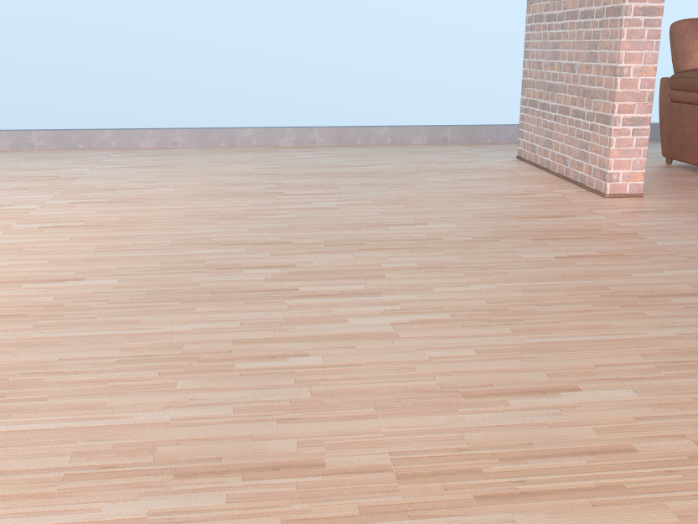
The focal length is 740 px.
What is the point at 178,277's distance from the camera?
2515 millimetres

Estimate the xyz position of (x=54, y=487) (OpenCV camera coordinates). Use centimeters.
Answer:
(-52, 40, 132)

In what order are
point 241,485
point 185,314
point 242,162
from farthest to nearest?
point 242,162 > point 185,314 > point 241,485

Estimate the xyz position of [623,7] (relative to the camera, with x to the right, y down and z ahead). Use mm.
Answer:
(1323, -1226, 3574)

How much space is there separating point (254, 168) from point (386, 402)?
10.9 ft

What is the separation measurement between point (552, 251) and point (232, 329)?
1357mm

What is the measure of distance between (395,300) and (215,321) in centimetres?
55

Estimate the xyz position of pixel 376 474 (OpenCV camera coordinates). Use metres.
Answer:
(0.05, 0.39, 1.36)

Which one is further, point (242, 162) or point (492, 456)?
point (242, 162)

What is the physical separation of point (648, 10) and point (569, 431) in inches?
109

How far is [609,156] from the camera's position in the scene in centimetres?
377

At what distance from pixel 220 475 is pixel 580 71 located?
344 cm

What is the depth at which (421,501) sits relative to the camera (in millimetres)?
1278

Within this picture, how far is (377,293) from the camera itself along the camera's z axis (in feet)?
7.73

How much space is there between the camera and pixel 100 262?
270 centimetres

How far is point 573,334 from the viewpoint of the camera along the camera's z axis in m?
2.01

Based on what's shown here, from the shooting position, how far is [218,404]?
5.34ft

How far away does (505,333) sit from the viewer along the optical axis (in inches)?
79.8

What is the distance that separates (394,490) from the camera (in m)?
1.31

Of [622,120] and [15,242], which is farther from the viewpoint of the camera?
[622,120]

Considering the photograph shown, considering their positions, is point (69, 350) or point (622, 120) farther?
point (622, 120)

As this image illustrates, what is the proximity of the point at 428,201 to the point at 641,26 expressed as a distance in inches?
52.2

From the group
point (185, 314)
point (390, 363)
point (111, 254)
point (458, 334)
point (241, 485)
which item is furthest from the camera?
point (111, 254)
